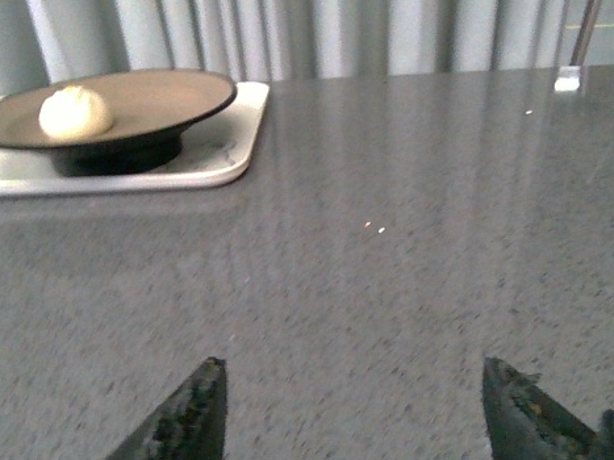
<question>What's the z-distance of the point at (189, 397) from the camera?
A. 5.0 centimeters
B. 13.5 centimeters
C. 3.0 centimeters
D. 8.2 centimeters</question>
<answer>D</answer>
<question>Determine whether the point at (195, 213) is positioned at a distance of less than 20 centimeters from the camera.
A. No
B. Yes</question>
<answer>A</answer>
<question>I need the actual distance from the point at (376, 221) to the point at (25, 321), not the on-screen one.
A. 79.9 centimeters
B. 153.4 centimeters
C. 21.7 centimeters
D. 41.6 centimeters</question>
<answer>C</answer>
